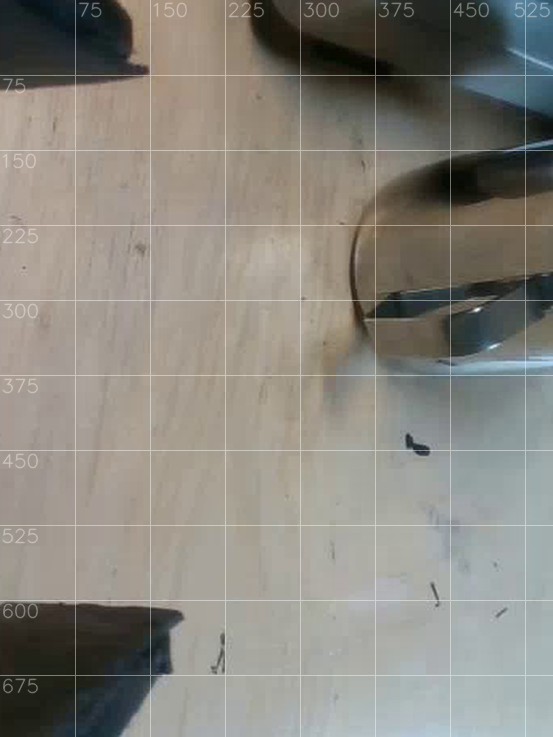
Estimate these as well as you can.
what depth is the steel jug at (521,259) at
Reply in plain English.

The camera sees the steel jug at (521,259) at a depth of 27.8 centimetres.

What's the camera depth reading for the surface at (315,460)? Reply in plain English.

The surface at (315,460) lies at roughly 33.5 centimetres from the camera.

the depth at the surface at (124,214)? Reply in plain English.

The distance from the camera to the surface at (124,214) is 29.3 centimetres.

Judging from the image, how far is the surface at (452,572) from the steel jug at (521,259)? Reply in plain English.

The actual distance between the surface at (452,572) and the steel jug at (521,259) is close to 14.2 centimetres.

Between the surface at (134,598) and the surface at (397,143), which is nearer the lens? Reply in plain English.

The nearer to the camera, of the surface at (397,143) and the surface at (134,598), is the surface at (134,598).

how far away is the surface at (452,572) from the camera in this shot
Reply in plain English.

The camera depth at the surface at (452,572) is 37.1 centimetres.

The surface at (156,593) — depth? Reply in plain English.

The range from the camera to the surface at (156,593) is 29.9 centimetres.

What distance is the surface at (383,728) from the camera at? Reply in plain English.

The z-distance from the camera to the surface at (383,728) is 35.0 centimetres.

